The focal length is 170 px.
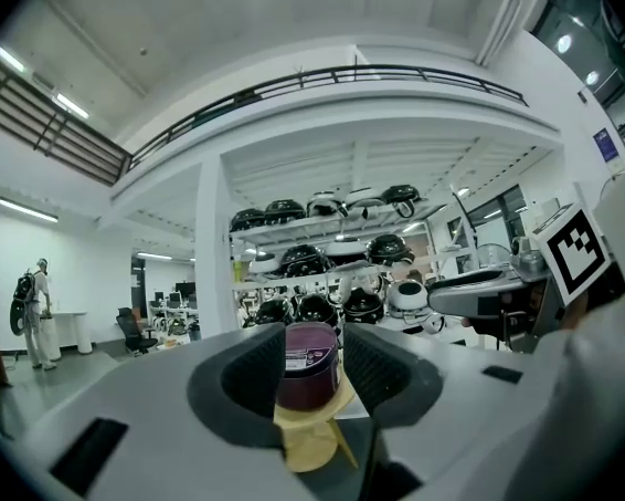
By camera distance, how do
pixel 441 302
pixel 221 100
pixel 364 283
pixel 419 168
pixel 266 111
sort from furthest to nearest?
1. pixel 419 168
2. pixel 221 100
3. pixel 266 111
4. pixel 364 283
5. pixel 441 302

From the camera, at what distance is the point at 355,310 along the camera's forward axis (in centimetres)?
117.6

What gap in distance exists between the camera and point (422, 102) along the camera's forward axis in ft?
3.574

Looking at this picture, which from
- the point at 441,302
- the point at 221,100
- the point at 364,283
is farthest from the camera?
the point at 221,100

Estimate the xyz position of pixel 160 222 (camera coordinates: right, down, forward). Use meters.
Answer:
(-3.231, -0.547, 2.798)

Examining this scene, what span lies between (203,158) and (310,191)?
1853 millimetres

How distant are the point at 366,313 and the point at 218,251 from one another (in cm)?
120.7

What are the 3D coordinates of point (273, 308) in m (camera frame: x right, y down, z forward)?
(-0.339, 0.502, 1.397)

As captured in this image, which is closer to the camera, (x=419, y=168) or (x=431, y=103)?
(x=431, y=103)

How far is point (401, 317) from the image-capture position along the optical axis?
107.6 centimetres

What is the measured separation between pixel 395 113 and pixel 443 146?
4.428 ft

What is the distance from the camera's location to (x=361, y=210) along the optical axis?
109.5cm

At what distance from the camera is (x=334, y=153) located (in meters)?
1.919

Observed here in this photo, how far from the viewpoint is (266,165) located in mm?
1983

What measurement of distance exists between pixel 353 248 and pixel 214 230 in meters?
1.073

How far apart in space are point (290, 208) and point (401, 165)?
213.5cm

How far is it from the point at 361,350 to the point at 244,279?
4.312 feet

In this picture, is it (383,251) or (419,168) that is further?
(419,168)

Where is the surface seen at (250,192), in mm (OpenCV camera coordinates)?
(-1050, -959, 2606)

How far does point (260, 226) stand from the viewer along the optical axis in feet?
4.471

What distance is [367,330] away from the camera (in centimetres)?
10.2

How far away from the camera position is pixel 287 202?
4.125 ft

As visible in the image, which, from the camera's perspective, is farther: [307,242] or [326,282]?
[307,242]
